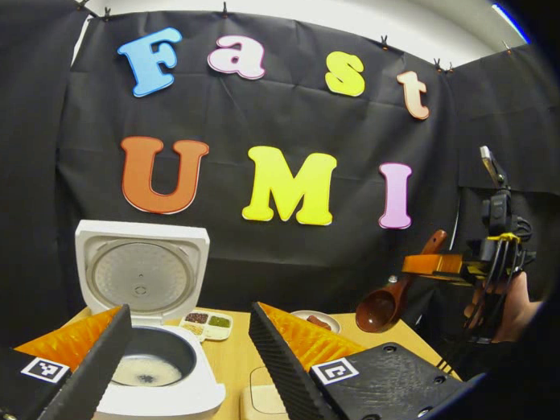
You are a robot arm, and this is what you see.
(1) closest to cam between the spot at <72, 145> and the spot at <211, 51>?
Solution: The spot at <72, 145>
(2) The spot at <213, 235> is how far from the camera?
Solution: 85.6 cm
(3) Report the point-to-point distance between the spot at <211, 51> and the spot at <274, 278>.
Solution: 99.2 cm
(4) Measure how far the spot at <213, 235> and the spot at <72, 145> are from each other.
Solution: 64.1 cm
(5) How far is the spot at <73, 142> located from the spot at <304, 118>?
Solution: 84.9 cm
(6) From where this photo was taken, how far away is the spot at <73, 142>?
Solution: 65.8 cm
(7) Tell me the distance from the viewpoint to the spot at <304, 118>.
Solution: 87.9 cm
